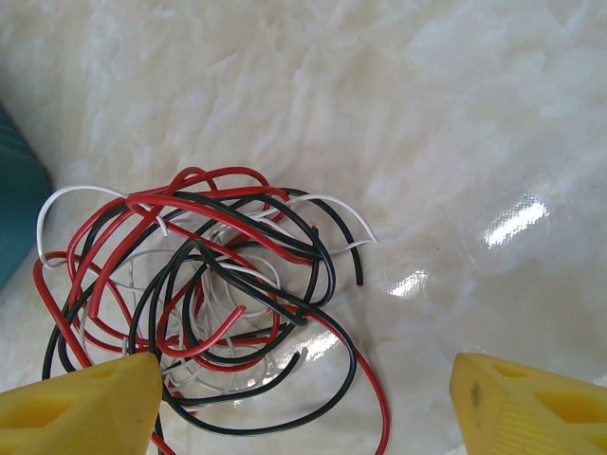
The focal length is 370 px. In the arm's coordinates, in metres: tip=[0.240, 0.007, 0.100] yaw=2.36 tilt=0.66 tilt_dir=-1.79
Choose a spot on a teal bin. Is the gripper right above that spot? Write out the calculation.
Teal bin: at (24, 182)
Going straight down, the gripper lands at: (378, 321)
Error right in the image ~ -0.222 m
Error up in the image ~ 0.081 m
Image right, in the arm's axes = (cos(yaw), sin(yaw)) = (cos(2.36), sin(2.36)) = (-0.710, 0.704)
Image up, in the arm's axes = (-sin(yaw), cos(yaw)) = (-0.704, -0.710)
Move = error right * image right + error up * image up = -0.222 * (-0.710, 0.704) + 0.081 * (-0.704, -0.710) = (0.101, -0.214) m
New position = tip + move = (0.240, 0.007) + (0.101, -0.214) = (0.341, -0.207) m
Distance to move = sqrt(0.101**2 + (-0.214)**2) = 0.237 m
Lined up (within 0.02 m)? 0.237 >= 0.02, so no
